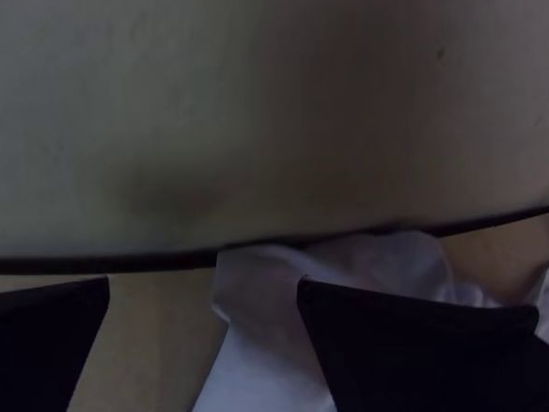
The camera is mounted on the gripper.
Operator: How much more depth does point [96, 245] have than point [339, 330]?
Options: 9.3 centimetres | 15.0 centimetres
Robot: 9.3 centimetres
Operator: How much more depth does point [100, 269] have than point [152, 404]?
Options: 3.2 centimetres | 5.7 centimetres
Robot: 5.7 centimetres
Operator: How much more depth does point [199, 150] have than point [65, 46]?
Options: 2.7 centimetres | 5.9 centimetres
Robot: 5.9 centimetres
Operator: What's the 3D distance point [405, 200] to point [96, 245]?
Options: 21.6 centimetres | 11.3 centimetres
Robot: 21.6 centimetres
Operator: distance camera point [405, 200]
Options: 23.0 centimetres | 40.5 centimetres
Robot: 23.0 centimetres
